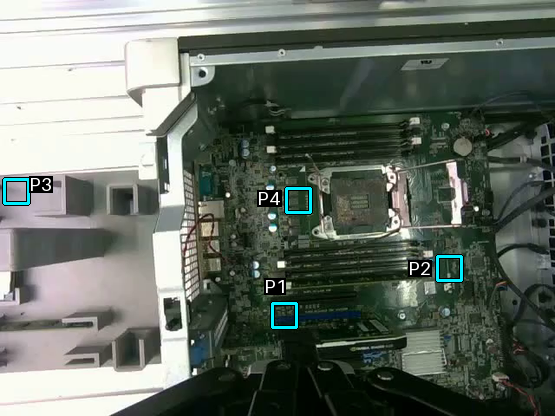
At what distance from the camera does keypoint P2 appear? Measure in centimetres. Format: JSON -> {"result_cm": 36.0}
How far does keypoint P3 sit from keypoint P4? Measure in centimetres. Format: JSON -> {"result_cm": 30.3}
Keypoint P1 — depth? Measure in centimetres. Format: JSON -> {"result_cm": 35.3}
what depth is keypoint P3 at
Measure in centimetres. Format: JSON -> {"result_cm": 36.6}
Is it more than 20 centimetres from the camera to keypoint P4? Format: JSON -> {"result": true}
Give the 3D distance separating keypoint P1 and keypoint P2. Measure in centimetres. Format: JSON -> {"result_cm": 18.0}
